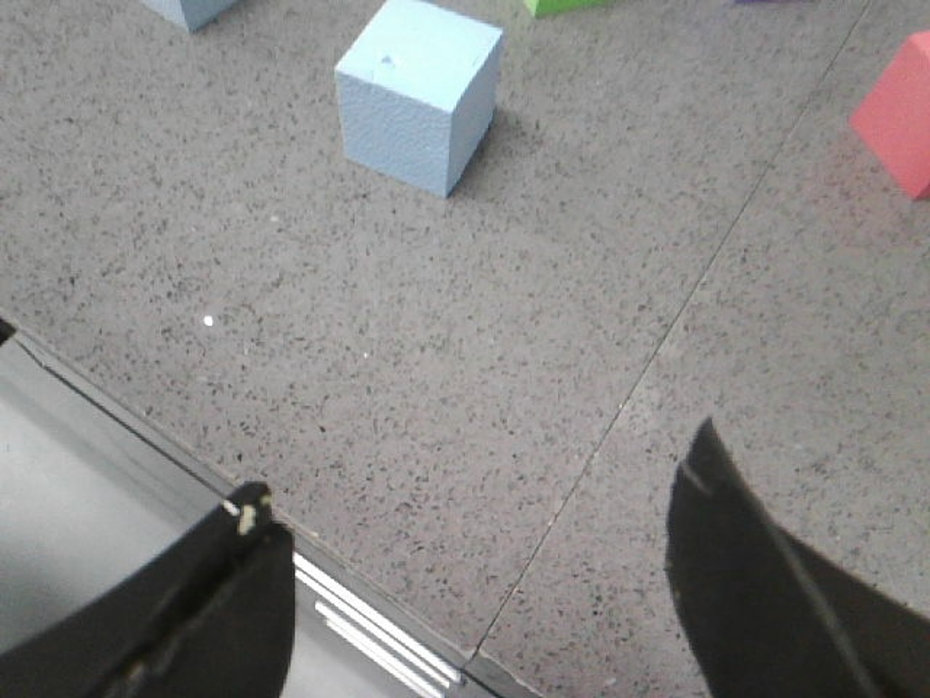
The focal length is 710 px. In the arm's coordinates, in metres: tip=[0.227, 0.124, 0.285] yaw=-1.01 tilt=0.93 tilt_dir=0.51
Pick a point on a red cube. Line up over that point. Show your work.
Red cube: at (890, 119)
Where the gripper would land: (449, 679)
Gap right in the image ≈ 0.243 m
Gap up in the image ≈ 0.272 m
Image right, in the arm's axes = (cos(yaw), sin(yaw)) = (cos(-1.01), sin(-1.01)) = (0.532, -0.847)
Image up, in the arm's axes = (-sin(yaw), cos(yaw)) = (0.847, 0.532)
Move = gap right × image right + gap up × image up = 0.243 × (0.532, -0.847) + 0.272 × (0.847, 0.532) = (0.360, -0.061) m
New position = tip + move = (0.227, 0.124) + (0.360, -0.061) = (0.587, 0.063) m
Length of the move = √(0.360² + (-0.061)²) = 0.365 m
Already lined up (within 0.02 m)? 0.365 ≥ 0.02, so no
